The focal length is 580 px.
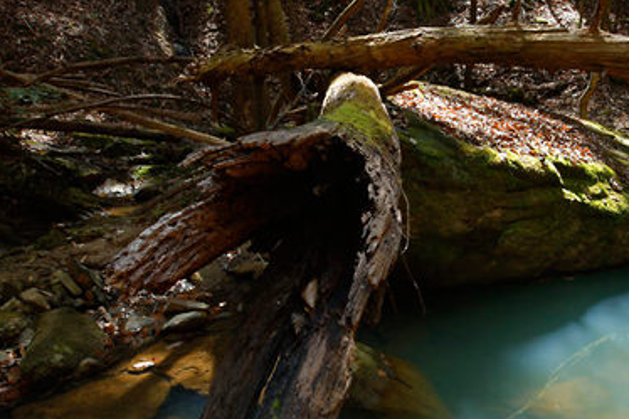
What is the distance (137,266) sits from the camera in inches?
93.8

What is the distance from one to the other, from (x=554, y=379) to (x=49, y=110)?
5817 mm

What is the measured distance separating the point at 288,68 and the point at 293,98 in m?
1.32

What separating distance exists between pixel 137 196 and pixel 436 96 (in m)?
3.86

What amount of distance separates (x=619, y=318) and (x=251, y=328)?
162 inches

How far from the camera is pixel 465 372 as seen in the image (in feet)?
14.7

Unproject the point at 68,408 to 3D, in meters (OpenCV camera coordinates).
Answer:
(-1.57, 1.33, 4.19)

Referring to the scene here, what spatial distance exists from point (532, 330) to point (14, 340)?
166 inches

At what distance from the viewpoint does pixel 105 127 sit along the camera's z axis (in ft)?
27.5

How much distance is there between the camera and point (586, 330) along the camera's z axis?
4955 mm

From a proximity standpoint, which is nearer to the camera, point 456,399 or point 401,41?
point 456,399

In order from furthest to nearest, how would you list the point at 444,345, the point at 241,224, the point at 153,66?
the point at 153,66 > the point at 444,345 > the point at 241,224

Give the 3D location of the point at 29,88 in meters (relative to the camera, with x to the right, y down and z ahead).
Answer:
(-2.94, -1.27, 7.17)

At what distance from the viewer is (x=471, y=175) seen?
220 inches

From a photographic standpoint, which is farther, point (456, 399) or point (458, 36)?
point (458, 36)

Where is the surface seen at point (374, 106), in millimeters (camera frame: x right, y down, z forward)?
(492, -783, 4532)

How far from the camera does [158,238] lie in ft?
8.28

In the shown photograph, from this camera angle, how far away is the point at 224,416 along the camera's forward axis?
233cm

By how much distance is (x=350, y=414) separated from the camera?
12.9 feet

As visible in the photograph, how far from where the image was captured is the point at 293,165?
2.87m

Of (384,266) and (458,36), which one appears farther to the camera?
(458,36)

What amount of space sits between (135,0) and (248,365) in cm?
1257

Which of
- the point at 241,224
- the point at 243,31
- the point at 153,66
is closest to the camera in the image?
the point at 241,224
